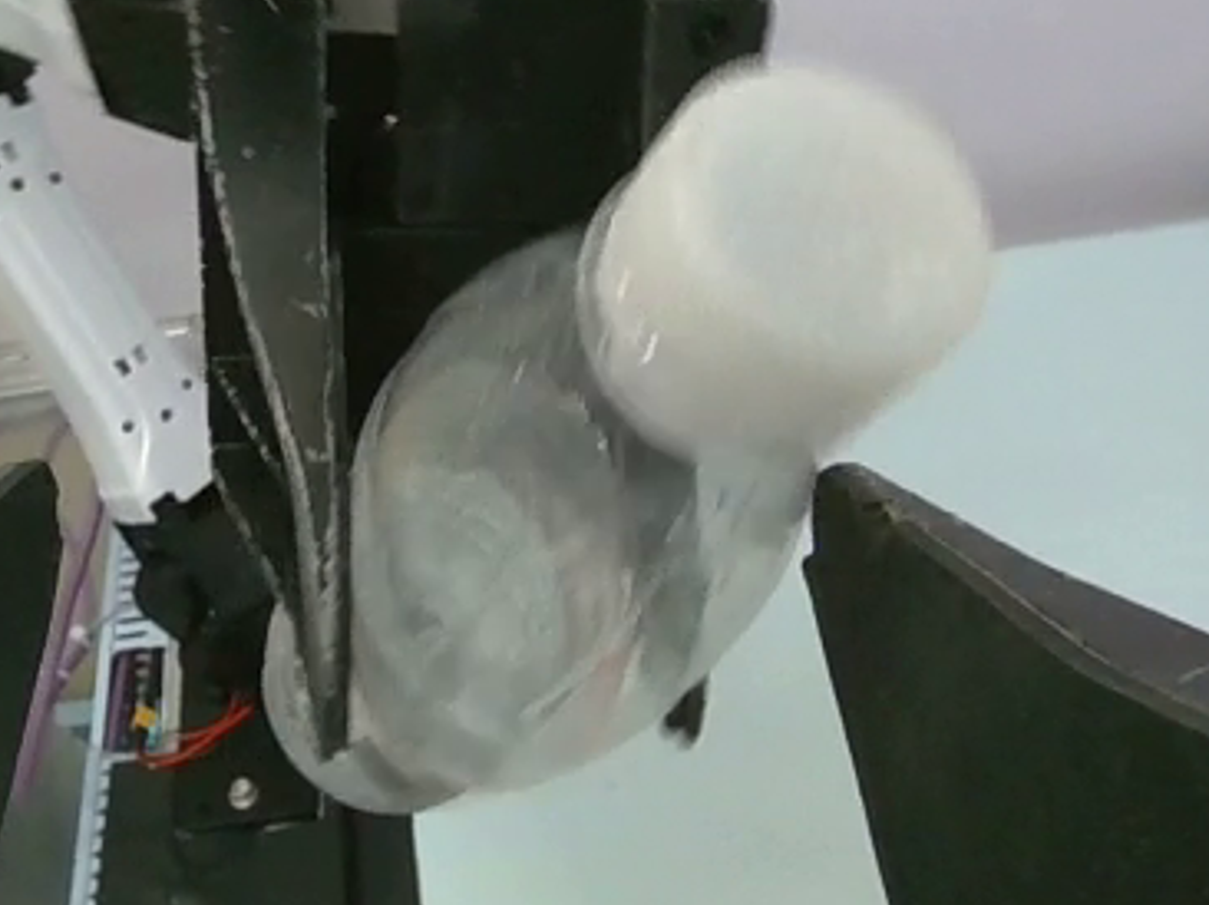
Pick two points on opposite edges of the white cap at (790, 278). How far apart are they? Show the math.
Real span ≈ 3.3 cm
Edge pixels: (655, 143), (900, 388)
Span in the image = √((900 - 655)² + (388 - 143)²) = 346 px
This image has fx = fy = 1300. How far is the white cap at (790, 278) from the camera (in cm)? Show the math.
Depth = focal length · real span / span in the image = 1300 · 3.3 / 346 = 12.4 cm
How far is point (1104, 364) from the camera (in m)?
0.81
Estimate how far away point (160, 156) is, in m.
0.86
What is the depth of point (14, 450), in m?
0.85
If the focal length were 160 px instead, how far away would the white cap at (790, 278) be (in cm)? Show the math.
Depth = focal length · real span / span in the image = 160 · 3.3 / 346 = 1.5 cm
